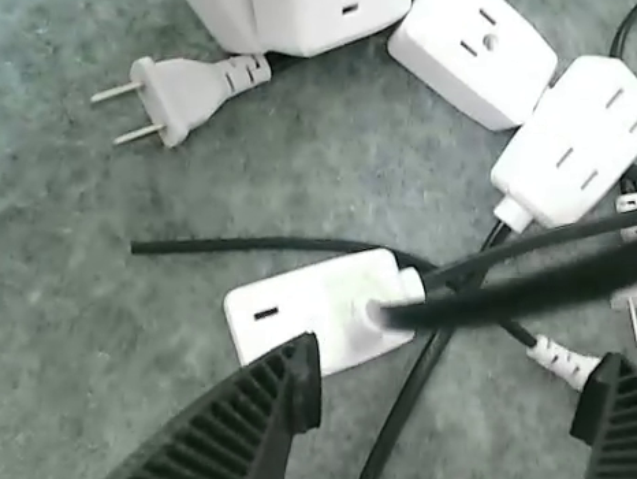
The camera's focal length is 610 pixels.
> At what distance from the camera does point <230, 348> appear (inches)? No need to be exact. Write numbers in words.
Seven inches
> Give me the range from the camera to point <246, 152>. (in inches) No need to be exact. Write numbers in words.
Eight inches
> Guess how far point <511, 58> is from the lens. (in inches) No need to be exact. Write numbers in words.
Seven inches
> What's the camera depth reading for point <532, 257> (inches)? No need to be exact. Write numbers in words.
Eight inches
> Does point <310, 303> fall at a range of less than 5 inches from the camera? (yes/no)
No
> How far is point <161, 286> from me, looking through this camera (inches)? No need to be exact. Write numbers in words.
Seven inches
